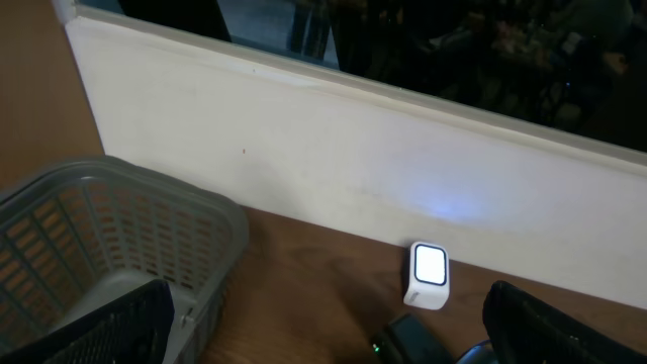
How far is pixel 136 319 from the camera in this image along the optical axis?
0.083m

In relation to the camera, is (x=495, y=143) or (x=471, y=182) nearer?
(x=495, y=143)

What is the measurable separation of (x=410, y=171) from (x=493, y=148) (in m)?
0.160

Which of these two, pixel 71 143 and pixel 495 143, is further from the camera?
pixel 71 143

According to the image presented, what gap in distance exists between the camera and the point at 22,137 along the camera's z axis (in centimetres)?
56.3

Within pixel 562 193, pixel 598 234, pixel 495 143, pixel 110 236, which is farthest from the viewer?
pixel 598 234

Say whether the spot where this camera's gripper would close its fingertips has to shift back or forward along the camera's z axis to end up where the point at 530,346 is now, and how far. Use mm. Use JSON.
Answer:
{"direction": "back", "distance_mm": 18}

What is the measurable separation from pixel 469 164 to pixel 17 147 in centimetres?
81.8

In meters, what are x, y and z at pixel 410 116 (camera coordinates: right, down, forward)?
(0.157, -0.119, 0.604)

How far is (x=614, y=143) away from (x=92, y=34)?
1.008m

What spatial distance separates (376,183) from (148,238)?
44.9 centimetres

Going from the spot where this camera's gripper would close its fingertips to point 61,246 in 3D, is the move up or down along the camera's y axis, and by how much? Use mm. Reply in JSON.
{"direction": "down", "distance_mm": 62}

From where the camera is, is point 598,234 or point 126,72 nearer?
point 126,72

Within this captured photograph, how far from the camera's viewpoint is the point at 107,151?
78.8 centimetres

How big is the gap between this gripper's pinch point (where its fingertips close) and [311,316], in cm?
60.7

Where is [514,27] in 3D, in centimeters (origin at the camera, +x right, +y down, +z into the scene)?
(31.0, -25.3, 53.5)

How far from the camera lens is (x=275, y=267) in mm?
722

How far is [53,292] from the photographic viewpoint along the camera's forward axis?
49.6cm

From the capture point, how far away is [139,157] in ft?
2.571

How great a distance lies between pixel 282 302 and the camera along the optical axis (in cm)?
66.4

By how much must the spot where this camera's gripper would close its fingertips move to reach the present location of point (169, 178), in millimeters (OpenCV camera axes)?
(-226, -39, 381)

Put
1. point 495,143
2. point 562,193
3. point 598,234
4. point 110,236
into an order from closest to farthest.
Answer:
1. point 110,236
2. point 495,143
3. point 562,193
4. point 598,234

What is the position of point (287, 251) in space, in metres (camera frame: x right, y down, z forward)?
(-0.087, 0.159, 0.757)

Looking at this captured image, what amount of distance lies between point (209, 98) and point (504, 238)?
0.718m

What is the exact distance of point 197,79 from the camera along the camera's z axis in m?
0.630

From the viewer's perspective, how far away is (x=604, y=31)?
0.517m

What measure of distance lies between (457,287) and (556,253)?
24.3cm
